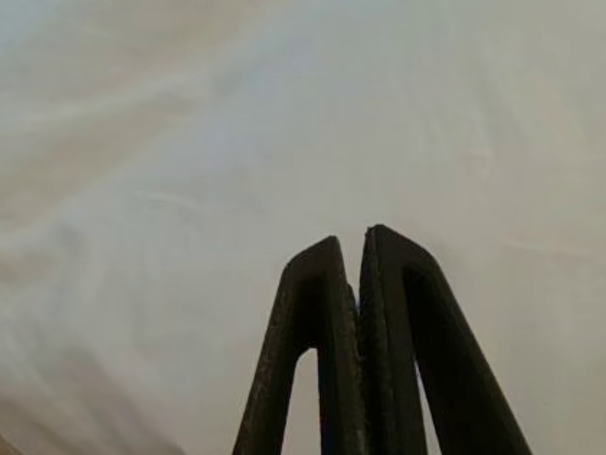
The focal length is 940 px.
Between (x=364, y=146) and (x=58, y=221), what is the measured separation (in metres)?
0.11

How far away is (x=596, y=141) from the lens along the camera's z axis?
10.71 inches

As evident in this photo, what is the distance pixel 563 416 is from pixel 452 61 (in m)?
0.11

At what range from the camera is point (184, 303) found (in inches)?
11.94

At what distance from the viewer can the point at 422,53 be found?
0.29 metres

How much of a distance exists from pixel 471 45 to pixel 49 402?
0.19m

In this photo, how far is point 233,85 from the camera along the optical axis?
30.8 cm

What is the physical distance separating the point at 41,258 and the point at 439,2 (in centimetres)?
15.7

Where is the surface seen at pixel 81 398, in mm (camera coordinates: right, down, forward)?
(-78, 60, 321)

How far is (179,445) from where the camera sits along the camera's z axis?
0.31 metres

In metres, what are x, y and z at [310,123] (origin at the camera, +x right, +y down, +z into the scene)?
(0.002, -0.032, 0.295)

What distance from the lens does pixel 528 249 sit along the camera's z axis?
0.27 m

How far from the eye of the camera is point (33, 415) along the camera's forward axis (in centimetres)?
33.2

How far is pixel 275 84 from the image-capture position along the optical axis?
0.991ft

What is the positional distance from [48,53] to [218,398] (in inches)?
5.24

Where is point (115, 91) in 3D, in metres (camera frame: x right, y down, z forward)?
(-0.064, -0.046, 0.322)

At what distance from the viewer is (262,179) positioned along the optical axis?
296mm

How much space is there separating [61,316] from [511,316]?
0.496 feet
